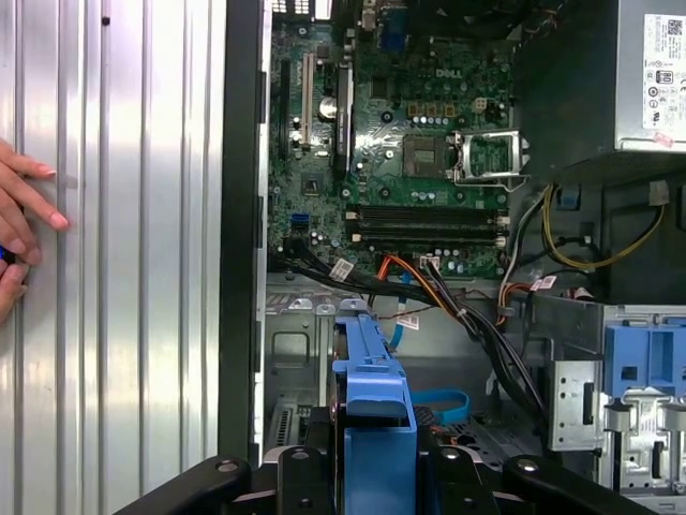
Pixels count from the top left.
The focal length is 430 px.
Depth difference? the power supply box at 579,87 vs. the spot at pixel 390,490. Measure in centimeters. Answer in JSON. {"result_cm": 20.7}
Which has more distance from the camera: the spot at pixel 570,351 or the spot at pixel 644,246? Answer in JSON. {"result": "spot at pixel 644,246"}
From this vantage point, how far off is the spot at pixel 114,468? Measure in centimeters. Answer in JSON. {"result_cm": 42.3}
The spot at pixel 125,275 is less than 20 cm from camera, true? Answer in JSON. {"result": false}
